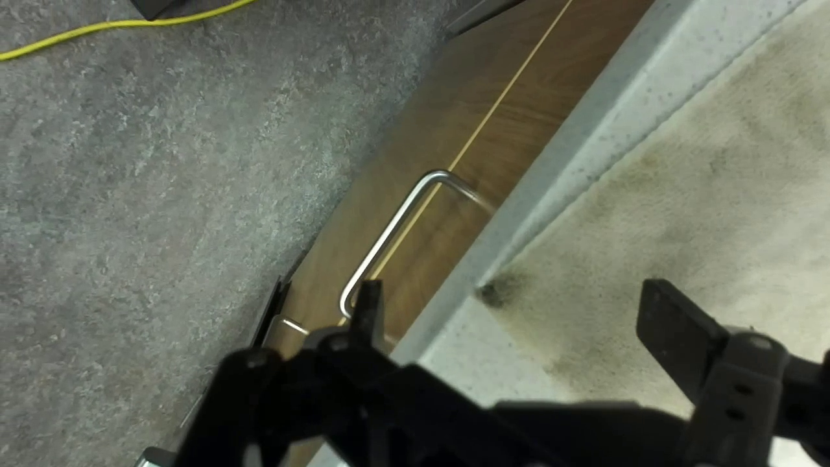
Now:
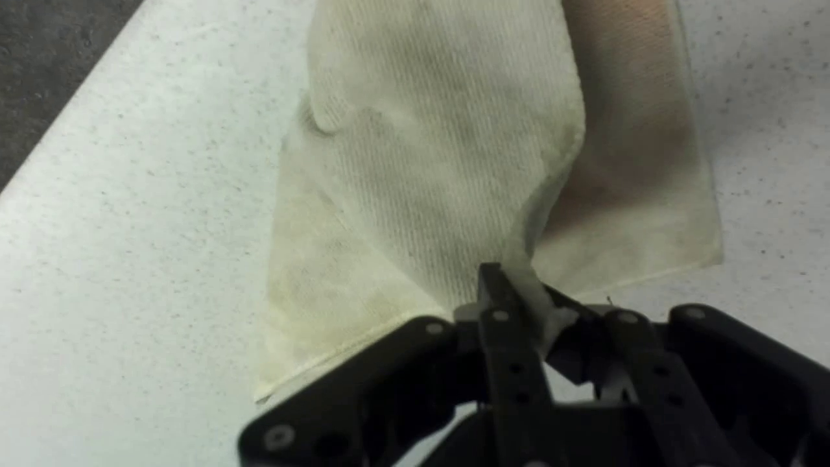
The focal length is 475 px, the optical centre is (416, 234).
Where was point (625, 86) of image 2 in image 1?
out of view
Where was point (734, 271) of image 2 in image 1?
out of view
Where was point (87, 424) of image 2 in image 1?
out of view
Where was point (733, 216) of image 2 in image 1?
out of view
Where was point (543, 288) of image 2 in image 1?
on the gripper
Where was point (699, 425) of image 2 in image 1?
on the gripper
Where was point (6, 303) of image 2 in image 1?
out of view
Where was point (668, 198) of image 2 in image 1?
out of view
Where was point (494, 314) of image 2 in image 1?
on the gripper
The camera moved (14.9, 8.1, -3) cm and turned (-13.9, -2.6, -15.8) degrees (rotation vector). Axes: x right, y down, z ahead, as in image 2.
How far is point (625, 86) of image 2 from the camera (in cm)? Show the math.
Same point in image 1: out of view, so can't triangulate
Depth by eye ≈ 20.6 cm
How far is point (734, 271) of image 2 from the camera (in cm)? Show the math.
Same point in image 1: out of view, so can't triangulate
Depth by eye ≈ 25.3 cm
